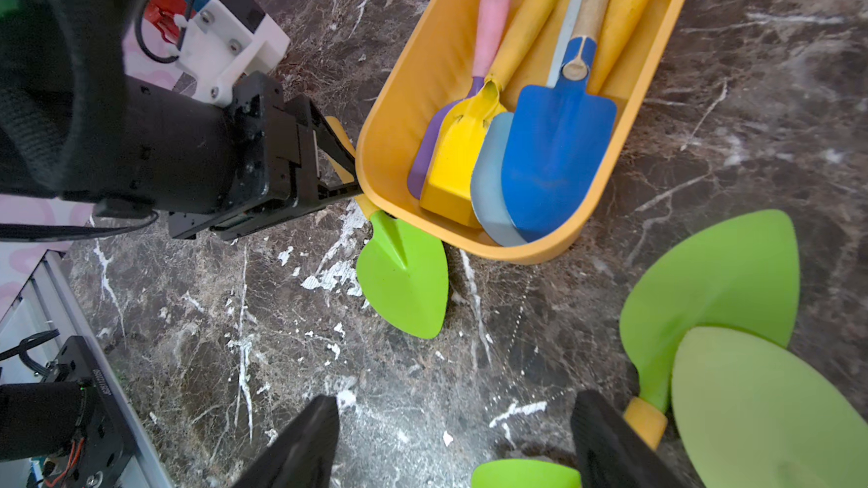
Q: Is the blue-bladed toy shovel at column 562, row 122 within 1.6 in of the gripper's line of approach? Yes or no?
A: No
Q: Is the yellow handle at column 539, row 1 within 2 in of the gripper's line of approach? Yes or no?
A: No
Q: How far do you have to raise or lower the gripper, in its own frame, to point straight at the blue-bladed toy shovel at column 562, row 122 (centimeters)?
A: Up by 5 cm
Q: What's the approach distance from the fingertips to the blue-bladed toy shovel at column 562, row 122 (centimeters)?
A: About 15 cm
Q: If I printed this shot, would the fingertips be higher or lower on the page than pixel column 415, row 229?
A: Lower
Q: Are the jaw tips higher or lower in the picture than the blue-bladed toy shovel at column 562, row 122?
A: Lower
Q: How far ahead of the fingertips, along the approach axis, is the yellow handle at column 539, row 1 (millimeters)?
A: About 248 mm
